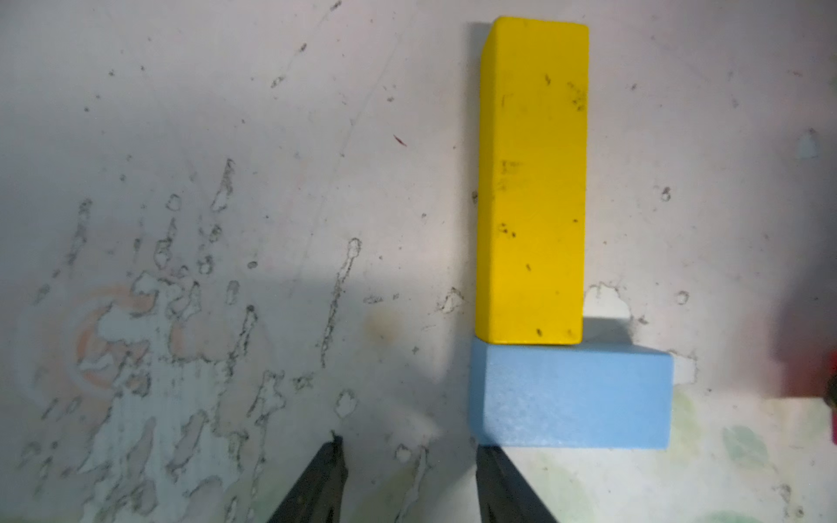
If the hand keeps moving straight where it points, how far until the fingertips are level with the long yellow block at (533, 75)?

3.9 cm.

The light blue block at (588, 395), left or right of the fingertips, and how much?

Right by 5.3 cm.

I need to line up with the long yellow block at (533, 75). How far sideways?

Right by 3.6 cm.

